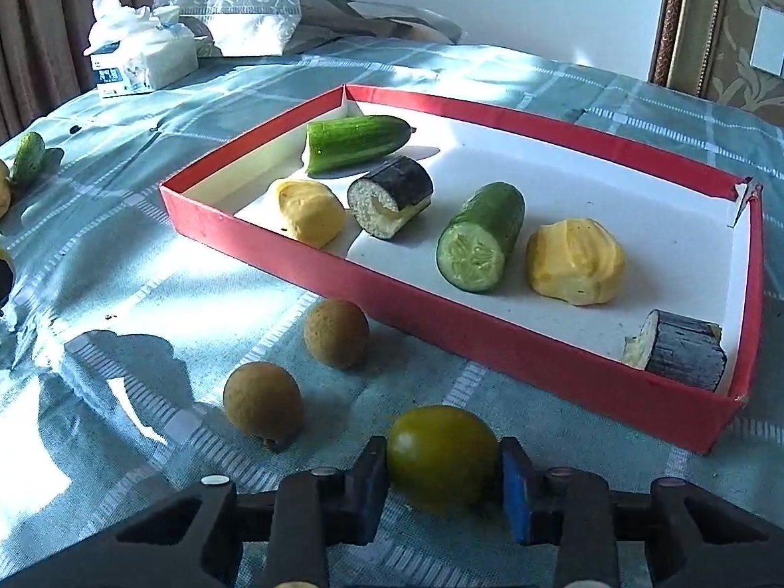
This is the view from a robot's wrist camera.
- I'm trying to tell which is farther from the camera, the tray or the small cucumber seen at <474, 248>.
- The tray.
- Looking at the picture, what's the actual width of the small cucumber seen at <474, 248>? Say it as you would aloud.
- Three centimetres.
